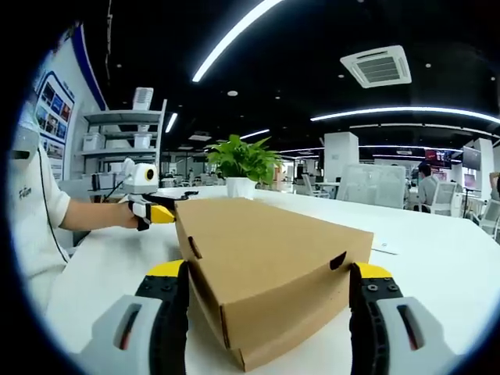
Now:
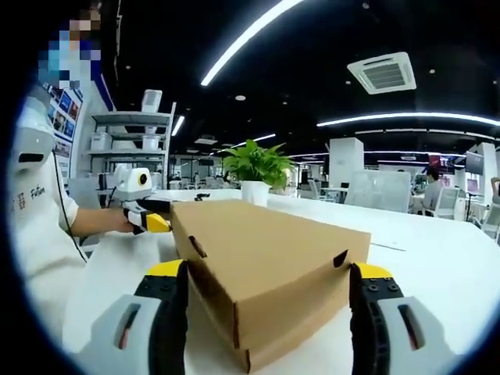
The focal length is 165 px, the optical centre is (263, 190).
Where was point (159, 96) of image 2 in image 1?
[151, 93]
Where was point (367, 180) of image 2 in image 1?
[362, 174]
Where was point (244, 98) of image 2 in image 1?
[237, 93]
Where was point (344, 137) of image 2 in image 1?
[338, 131]
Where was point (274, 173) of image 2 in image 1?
[259, 169]
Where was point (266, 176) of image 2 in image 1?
[251, 172]
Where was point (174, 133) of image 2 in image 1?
[167, 130]
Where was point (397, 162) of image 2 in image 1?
[392, 157]
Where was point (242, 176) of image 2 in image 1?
[226, 173]
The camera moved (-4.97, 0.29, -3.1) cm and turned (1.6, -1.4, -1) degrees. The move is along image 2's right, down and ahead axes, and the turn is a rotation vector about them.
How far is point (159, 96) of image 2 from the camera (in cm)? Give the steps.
Same point in image 1: (151, 93)
Lens distortion: too large to triangulate
Depth ≈ 182.1 cm
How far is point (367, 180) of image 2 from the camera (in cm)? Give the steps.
Same point in image 1: (362, 174)
Lens distortion: too large to triangulate
Depth ≈ 93.3 cm
